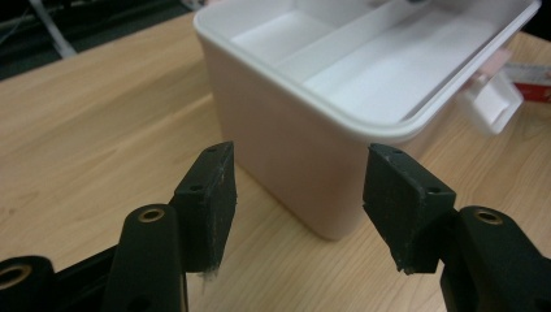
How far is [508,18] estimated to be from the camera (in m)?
0.220

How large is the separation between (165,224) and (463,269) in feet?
0.235

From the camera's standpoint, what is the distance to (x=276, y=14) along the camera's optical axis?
0.233 m

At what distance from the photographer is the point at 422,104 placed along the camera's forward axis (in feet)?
0.558

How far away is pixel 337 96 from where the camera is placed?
175 mm

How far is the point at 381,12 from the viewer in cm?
21.3

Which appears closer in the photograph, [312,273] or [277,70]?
[277,70]

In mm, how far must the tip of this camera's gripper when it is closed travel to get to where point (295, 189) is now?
95

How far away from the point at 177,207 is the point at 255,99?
0.108 meters

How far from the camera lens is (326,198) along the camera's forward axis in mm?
182

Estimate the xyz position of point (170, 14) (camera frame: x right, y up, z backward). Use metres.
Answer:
(-0.637, 0.860, -1.706)

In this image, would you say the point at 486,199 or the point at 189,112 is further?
the point at 189,112

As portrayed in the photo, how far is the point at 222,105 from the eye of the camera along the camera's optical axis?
0.215m

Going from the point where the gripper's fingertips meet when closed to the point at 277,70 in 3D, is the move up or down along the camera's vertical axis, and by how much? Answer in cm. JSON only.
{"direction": "up", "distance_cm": 5.2}

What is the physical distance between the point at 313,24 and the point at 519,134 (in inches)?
10.12

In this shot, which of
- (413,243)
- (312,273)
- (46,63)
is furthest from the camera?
(46,63)

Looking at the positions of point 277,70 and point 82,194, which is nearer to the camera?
point 277,70

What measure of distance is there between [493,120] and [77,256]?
30.1 centimetres

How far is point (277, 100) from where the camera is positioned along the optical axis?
6.06 inches

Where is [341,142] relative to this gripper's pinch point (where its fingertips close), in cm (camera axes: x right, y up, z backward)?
(2.2, 1.4, -2.4)

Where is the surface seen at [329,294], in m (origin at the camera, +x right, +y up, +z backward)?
(0.038, -0.099, -0.201)

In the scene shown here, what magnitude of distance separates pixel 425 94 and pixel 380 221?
0.390 feet

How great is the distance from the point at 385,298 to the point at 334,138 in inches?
5.33

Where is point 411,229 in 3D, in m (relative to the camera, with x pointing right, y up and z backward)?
(0.037, -0.020, -0.077)

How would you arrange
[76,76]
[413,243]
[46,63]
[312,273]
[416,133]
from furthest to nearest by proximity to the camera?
1. [46,63]
2. [76,76]
3. [312,273]
4. [416,133]
5. [413,243]

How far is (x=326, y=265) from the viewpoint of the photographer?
0.214 metres

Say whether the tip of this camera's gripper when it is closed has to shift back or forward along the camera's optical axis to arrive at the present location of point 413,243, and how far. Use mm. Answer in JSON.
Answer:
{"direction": "back", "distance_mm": 37}
